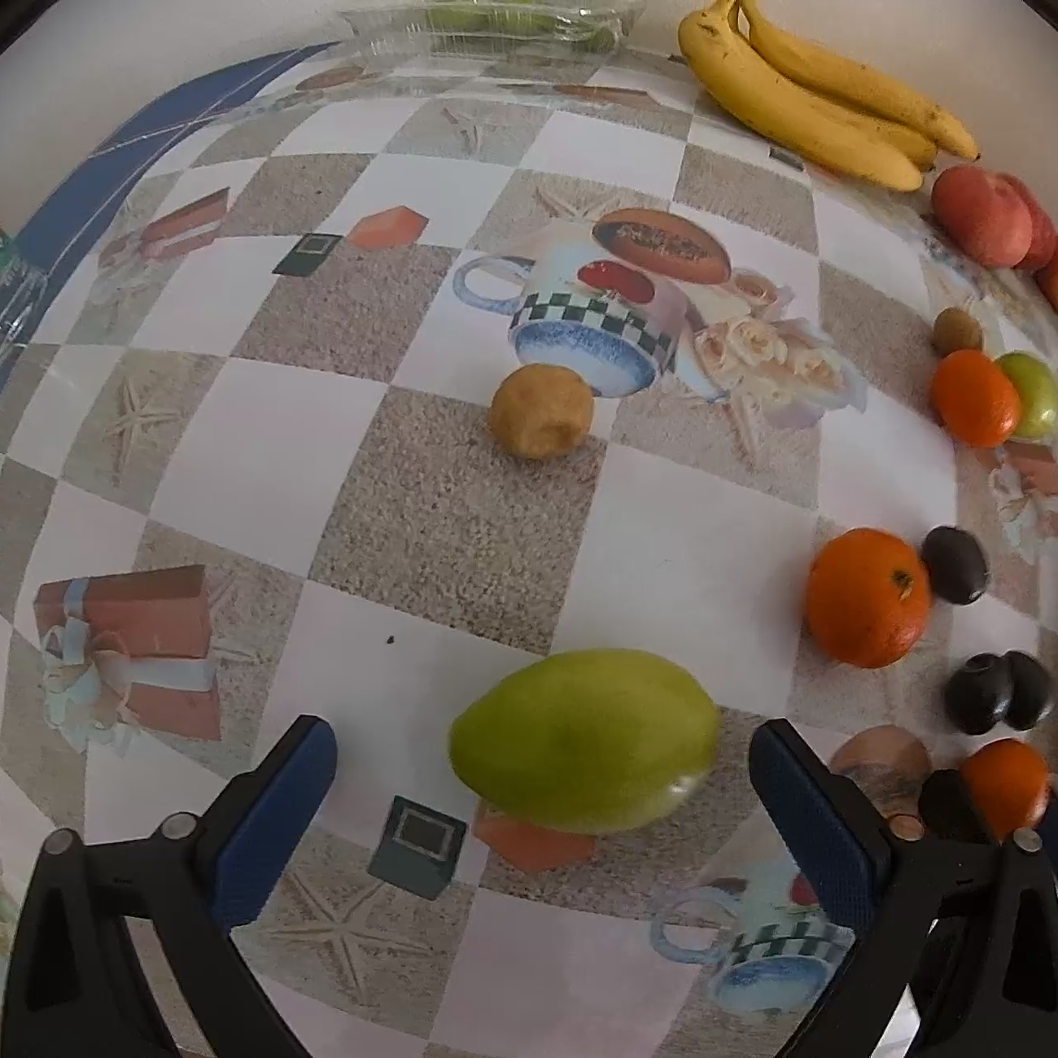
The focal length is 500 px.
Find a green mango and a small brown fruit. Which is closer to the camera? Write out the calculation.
Green mango: at (587, 740), depth ≈ 8.4 cm
Small brown fruit: at (541, 409), depth ≈ 11.3 cm
Compare the depths: 8.4 < 11.3
Closer to the camera: green mango
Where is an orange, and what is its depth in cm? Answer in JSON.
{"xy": [867, 582], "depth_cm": 10.0}
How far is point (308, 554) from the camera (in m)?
0.123
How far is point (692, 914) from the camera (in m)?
0.105
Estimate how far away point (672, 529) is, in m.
0.129
